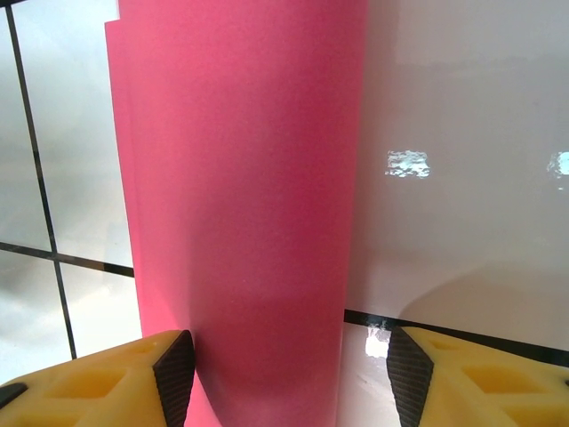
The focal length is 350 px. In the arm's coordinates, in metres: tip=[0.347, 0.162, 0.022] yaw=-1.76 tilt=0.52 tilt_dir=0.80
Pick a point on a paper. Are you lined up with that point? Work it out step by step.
Paper: pixel (240, 178)
Where the gripper would land: (291, 346)
Offset right in the picture ≈ -0.005 m
Offset up in the picture ≈ 0.046 m
Picture right, in the arm's axes = (cos(yaw), sin(yaw)) = (cos(-1.76), sin(-1.76)) = (-0.188, -0.982)
Picture up, in the arm's axes = (-sin(yaw), cos(yaw)) = (0.982, -0.188)
Move = offset right × picture right + offset up × picture up = -0.005 × (-0.188, -0.982) + 0.046 × (0.982, -0.188) = (0.046, -0.004) m
Target = tip + move = (0.347, 0.162) + (0.046, -0.004) = (0.393, 0.158) m
Length of the move = √(0.046² + (-0.004)²) = 0.046 m
Lined up (within 0.02 m)? 0.046 ≥ 0.02, so no
